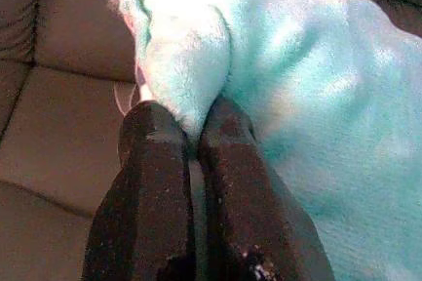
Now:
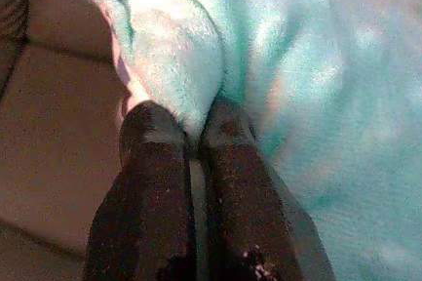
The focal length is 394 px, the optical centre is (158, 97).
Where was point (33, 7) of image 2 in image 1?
[40, 36]
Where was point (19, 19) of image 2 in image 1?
[27, 46]
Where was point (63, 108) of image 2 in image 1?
[65, 111]
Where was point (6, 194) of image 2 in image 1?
[23, 170]
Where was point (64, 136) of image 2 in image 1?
[66, 130]
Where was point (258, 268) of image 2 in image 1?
on the gripper
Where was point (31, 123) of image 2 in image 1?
[40, 122]
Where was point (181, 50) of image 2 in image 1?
moved
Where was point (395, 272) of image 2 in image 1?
moved
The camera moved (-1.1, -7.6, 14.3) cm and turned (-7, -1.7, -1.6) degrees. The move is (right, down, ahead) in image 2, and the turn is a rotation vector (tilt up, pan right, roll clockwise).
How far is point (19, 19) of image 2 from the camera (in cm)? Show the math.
In image 1: (27, 46)
Lens distortion: small
Without the rotation = (27, 46) rotated by (7, 1.7, 1.6) degrees = (39, -7)
Disparity in y = -7 - 19 = -26 px
Pixels from centre = -7 - 97 = -104 px
Depth = (focal length × move down - pixels from centre × move ahead) / disparity = (394 × (-7.6) - (-104) × 14.3) / (-26) = (-2994.4 - (-1487.2)) / (-26) = -1507.2 / (-26) = 58.0 cm
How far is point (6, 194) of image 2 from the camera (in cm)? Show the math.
In image 1: (23, 170)
Lens distortion: small
Without the rotation = (23, 170) rotated by (7, 1.7, 1.6) degrees = (36, 117)
Disparity in y = 117 - 194 = -77 px
Pixels from centre = 117 - 97 = 20 px
Depth = (focal length × move down - pixels from centre × move ahead) / disparity = (394 × (-7.6) - 20 × 14.3) / (-77) = (-2994.4 - 286) / (-77) = -3280.4 / (-77) = 42.6 cm
